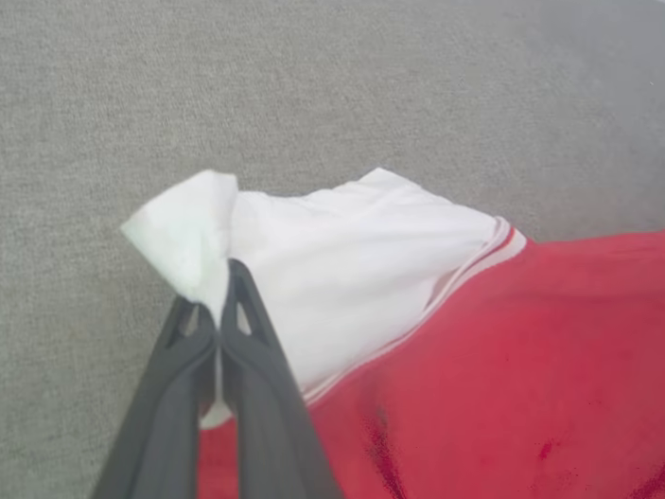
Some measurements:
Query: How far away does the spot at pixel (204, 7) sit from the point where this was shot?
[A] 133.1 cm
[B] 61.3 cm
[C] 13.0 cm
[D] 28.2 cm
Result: D
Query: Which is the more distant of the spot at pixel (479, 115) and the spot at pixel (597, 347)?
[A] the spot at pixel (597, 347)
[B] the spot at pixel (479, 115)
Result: B
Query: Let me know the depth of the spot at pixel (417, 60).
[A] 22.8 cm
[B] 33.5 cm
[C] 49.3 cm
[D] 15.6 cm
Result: B
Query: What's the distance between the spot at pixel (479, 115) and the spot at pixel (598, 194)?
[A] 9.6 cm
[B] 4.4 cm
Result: A
